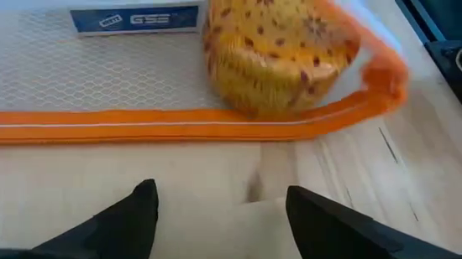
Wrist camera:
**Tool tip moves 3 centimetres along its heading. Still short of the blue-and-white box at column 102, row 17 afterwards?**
yes

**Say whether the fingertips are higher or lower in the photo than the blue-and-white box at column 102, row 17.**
lower

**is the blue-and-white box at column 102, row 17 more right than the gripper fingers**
no

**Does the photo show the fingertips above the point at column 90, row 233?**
yes

